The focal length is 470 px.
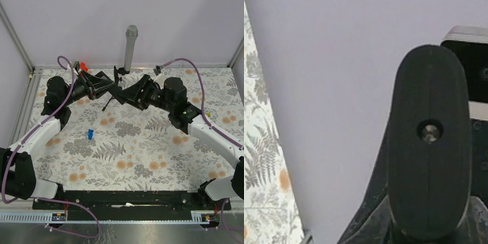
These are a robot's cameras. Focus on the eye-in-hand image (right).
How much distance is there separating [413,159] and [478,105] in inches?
8.28

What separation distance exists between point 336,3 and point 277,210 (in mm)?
362

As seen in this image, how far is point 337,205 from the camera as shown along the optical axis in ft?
2.977

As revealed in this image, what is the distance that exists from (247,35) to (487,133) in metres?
0.621

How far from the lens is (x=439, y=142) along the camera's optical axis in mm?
86

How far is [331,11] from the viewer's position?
2.697 ft

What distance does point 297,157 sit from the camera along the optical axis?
89.7cm

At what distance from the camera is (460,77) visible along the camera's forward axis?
9.2 cm

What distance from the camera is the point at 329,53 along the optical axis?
839 mm

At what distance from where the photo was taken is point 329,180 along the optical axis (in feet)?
2.942

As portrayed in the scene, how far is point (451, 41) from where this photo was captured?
282 millimetres

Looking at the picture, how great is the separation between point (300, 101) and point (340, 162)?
132mm

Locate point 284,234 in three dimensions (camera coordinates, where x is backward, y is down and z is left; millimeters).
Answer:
(-818, 193, 135)

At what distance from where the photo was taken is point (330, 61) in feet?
2.764

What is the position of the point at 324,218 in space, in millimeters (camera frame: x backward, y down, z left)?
(-919, 187, 76)

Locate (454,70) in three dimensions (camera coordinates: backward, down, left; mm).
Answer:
(-92, -10, -18)
